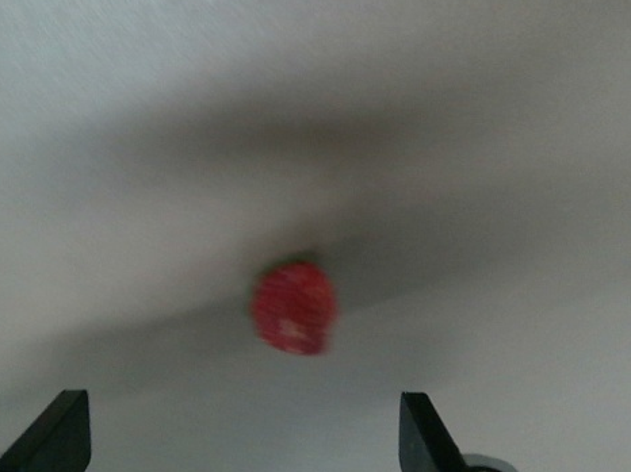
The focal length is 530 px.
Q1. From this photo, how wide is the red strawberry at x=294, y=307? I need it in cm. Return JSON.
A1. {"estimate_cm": 2.8}

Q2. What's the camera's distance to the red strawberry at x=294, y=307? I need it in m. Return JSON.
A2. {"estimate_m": 0.171}

